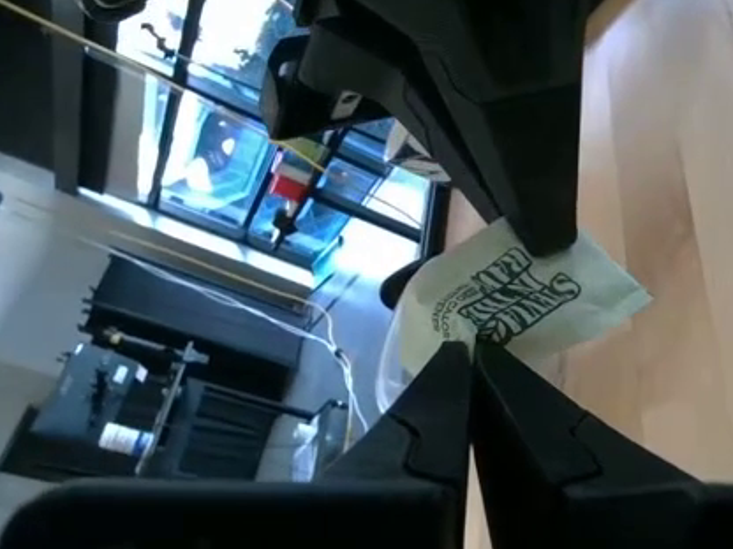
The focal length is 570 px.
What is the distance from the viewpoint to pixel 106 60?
370.5cm

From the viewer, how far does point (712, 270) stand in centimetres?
26.1

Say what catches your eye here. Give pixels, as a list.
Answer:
- sachet [488, 335]

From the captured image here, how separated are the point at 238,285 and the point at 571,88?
15.533 feet

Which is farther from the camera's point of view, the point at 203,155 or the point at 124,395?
the point at 203,155

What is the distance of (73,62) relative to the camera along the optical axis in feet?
12.03

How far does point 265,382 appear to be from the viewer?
166.17 inches

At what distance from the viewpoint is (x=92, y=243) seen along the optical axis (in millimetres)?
4335

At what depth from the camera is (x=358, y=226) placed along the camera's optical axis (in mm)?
4669

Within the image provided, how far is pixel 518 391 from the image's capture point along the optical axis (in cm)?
8.0

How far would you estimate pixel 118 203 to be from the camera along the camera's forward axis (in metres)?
4.53

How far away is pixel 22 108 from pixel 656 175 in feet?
14.69

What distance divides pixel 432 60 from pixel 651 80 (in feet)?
1.00

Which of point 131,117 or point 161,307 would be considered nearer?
point 131,117

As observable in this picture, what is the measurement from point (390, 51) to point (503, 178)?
0.05 m

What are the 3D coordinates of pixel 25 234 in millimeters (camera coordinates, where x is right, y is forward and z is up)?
(-2382, 4178, 279)

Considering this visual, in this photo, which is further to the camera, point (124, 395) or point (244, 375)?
point (244, 375)

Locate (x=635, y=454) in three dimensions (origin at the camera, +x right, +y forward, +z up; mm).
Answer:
(30, 60, -20)
